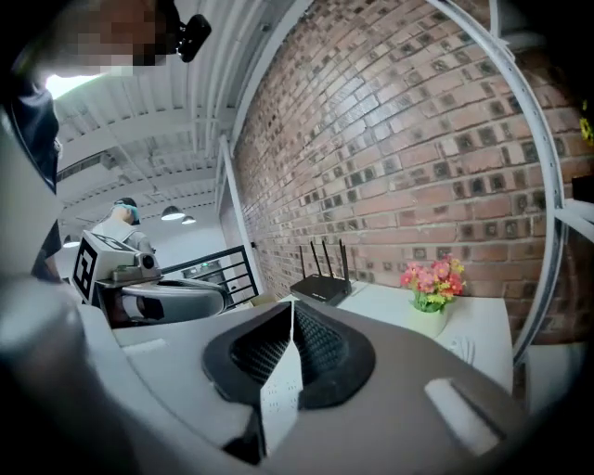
### Estimate the distance between the camera and the point at (349, 168).
around 20.4 inches

### Farther one, the point at (232, 115) or the point at (286, 237)?
the point at (232, 115)

### The point at (379, 270) — depth?
around 20.4 inches

### By how much does the camera's distance to the point at (210, 159) exceed its distance to the point at (273, 229)?
around 31.5 inches

### What is the depth value of the point at (413, 317)?
around 11.7 inches

### need distance the point at (273, 229) to the point at (286, 237)
around 8.8 inches

### Judging from the image, how far is the point at (349, 168) from the point at (232, 115)?
around 76.5 inches

